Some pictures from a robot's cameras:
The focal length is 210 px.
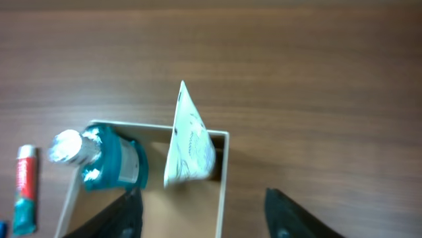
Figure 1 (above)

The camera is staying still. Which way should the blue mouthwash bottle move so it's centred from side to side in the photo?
right
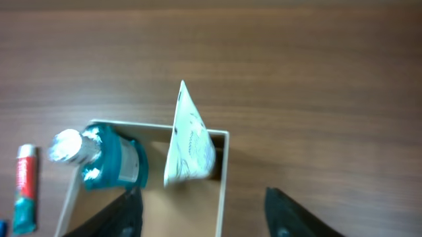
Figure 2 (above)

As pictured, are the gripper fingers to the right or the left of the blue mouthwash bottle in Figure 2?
right
